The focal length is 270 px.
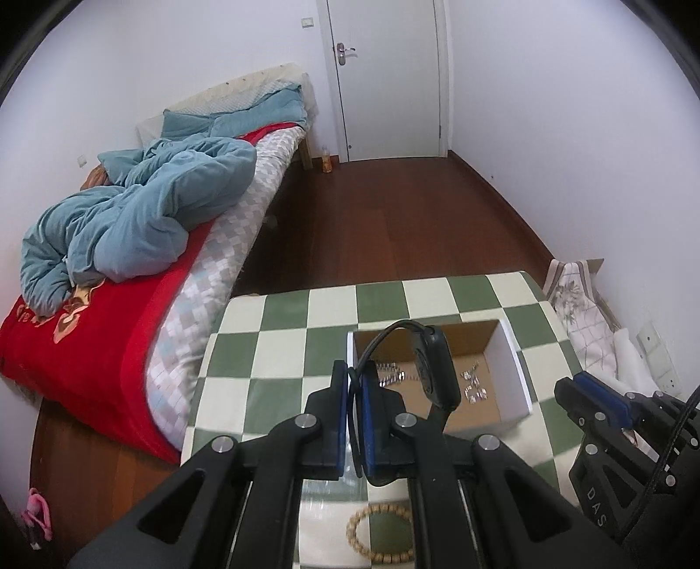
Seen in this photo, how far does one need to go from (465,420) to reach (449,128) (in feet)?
7.639

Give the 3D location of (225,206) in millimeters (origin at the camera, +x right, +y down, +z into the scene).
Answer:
(-325, -231, 605)

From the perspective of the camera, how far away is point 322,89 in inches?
62.42

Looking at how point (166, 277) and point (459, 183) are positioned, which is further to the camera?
point (459, 183)

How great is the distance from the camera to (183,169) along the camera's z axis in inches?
15.90

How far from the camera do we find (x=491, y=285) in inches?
16.18

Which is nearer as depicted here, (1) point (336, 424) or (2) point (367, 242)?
(1) point (336, 424)

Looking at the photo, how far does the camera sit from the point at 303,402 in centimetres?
31.3

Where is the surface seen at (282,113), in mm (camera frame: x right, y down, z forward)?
(-470, -1239, 1457)

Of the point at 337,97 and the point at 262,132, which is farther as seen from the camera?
the point at 337,97

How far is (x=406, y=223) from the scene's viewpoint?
136.0 centimetres

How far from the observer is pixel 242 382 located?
336mm

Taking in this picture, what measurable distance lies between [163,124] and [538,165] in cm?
266.0

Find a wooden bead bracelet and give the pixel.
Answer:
(379, 532)

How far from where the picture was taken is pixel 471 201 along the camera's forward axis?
1.494 m

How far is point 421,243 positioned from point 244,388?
1.095 meters

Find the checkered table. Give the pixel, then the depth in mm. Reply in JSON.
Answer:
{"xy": [280, 350], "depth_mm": 369}

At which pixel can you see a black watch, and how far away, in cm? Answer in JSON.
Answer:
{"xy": [433, 368], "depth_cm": 10.7}

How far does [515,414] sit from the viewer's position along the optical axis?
228mm

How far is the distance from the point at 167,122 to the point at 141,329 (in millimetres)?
2233
